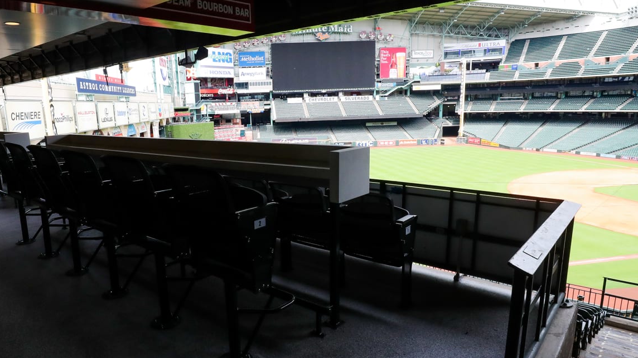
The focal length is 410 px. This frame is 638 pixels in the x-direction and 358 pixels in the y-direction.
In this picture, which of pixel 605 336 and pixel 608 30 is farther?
pixel 608 30

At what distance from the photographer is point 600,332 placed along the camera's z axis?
6866 millimetres

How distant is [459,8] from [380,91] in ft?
44.1

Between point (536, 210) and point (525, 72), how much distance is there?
47924 mm

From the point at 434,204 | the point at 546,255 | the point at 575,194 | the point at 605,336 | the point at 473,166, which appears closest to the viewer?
the point at 546,255

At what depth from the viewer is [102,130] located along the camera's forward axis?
17.4 metres

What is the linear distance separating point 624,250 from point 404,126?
36300 millimetres

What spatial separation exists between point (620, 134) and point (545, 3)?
580 inches

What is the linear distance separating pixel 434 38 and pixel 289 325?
55485 millimetres

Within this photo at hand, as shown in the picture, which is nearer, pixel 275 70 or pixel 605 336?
pixel 605 336

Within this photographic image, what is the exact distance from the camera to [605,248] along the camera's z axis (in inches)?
543

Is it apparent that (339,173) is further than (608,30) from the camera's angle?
No

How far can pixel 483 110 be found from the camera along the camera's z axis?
1861 inches

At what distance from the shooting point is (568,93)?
4379cm

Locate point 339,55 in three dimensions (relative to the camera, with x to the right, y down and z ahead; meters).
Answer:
(2.16, -13.56, 45.11)

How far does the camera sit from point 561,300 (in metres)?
3.37

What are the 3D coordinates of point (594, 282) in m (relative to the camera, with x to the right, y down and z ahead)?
(7.14, 2.72, 11.06)

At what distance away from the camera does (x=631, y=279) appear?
447 inches

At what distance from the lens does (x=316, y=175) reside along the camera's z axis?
317 centimetres

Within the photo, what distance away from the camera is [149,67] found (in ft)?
90.5

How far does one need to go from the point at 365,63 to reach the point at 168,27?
42.8m

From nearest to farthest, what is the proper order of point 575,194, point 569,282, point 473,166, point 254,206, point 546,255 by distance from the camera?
point 546,255 → point 254,206 → point 569,282 → point 575,194 → point 473,166

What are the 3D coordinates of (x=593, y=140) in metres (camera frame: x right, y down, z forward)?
(23.46, -3.34, 36.70)
